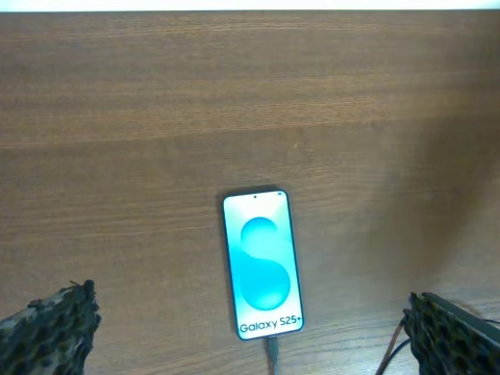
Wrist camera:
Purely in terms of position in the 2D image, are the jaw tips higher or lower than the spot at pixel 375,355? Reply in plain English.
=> The jaw tips are higher in the 2D image.
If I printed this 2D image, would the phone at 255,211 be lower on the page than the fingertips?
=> No.
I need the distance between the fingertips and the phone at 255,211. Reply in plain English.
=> The phone at 255,211 lies roughly 0.282 m from the fingertips.
